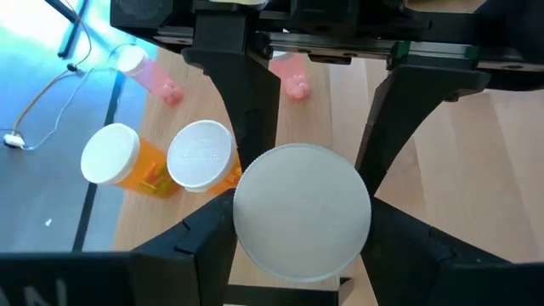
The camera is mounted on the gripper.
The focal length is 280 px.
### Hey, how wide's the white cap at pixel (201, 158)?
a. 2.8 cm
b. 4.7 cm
b. 4.7 cm

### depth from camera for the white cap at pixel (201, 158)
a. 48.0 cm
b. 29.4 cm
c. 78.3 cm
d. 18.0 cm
d. 18.0 cm

